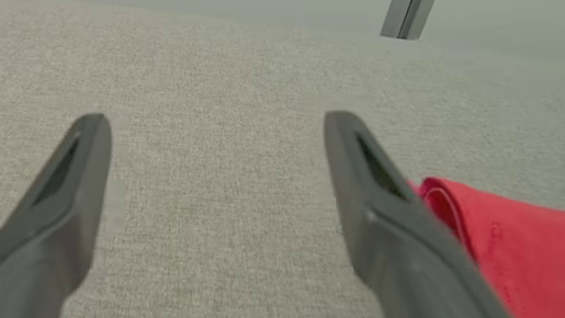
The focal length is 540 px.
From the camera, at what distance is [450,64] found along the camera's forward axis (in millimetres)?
451

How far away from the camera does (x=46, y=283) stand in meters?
0.072

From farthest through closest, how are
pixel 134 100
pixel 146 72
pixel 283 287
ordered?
pixel 146 72 → pixel 134 100 → pixel 283 287

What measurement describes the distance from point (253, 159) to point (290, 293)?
84 mm

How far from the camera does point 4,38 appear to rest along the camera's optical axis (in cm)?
35.9

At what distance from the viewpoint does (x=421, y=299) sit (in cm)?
7.2

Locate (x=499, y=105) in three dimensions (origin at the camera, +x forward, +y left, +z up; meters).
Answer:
(0.404, -0.157, 0.040)

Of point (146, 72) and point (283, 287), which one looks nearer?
point (283, 287)

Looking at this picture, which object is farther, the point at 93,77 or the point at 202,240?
the point at 93,77

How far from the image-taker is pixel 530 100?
42.2cm

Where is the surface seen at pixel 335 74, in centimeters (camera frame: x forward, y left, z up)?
(39.7, -3.9, 6.3)

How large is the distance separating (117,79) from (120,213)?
0.394 ft

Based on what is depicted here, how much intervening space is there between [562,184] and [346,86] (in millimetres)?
144

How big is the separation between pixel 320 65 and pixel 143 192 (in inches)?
7.55

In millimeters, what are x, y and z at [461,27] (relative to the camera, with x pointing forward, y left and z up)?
(824, -270, 199)

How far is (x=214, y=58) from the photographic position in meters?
0.386

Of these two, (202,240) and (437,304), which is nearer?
(437,304)

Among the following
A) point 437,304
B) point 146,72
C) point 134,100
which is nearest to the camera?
point 437,304

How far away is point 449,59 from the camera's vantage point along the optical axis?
45.6 cm

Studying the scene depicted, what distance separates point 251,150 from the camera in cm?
30.1

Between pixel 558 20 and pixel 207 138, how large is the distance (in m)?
0.727

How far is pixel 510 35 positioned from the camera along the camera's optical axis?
840mm

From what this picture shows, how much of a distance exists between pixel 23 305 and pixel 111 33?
36.2 cm
